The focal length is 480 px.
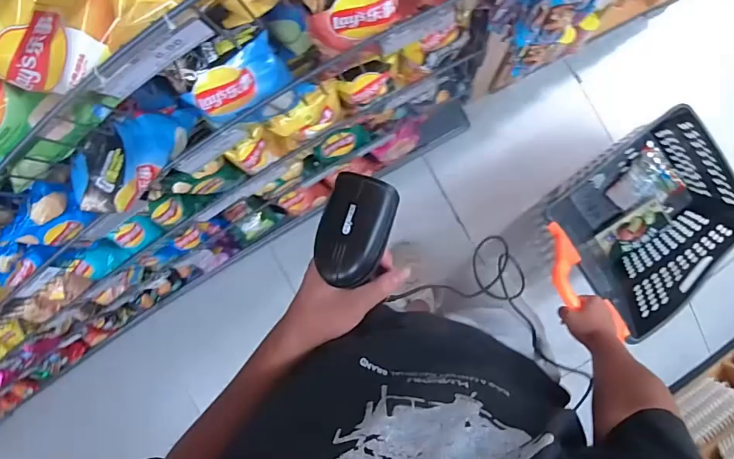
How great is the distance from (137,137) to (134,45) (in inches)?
9.36

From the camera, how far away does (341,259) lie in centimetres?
41.8

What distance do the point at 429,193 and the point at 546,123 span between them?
452 mm

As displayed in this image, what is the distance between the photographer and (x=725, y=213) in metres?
0.98

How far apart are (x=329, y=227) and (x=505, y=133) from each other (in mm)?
1153

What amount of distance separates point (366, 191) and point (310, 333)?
146mm

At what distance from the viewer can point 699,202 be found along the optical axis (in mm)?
1165

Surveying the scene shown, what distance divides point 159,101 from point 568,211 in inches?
46.77

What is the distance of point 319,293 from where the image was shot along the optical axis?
45.7cm

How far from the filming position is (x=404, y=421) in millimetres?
353

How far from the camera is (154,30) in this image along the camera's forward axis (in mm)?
305

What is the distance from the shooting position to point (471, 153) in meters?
1.43

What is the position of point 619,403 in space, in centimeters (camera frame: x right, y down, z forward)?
(27.9, 20.1, 45.9)

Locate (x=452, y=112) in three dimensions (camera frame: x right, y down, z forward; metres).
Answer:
(0.258, -0.359, 1.421)

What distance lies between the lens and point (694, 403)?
1164 millimetres

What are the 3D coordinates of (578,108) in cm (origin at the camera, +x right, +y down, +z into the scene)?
(70.4, -41.2, 146.3)

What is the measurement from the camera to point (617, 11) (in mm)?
1307
